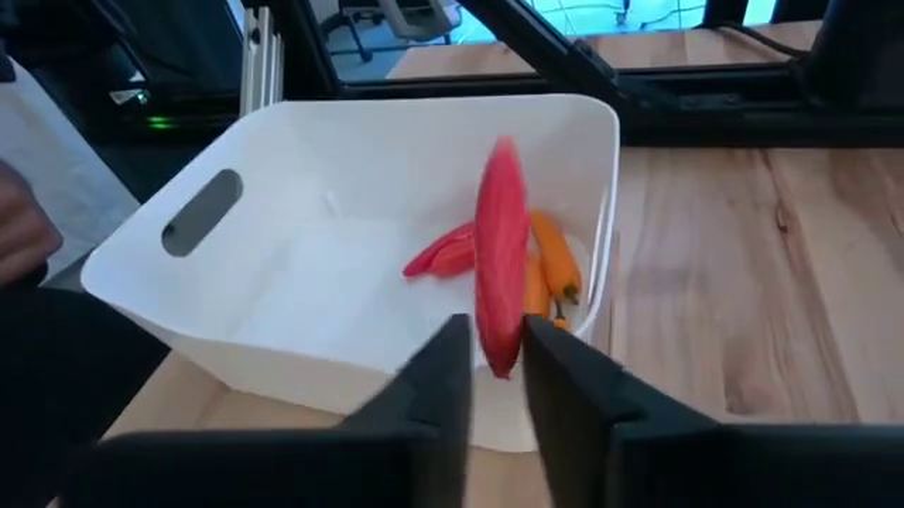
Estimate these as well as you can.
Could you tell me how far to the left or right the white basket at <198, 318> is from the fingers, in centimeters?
Left 13.9 cm
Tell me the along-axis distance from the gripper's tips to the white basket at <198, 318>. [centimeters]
10.3 cm
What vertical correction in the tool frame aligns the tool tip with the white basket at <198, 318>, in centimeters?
Down 5.3 cm
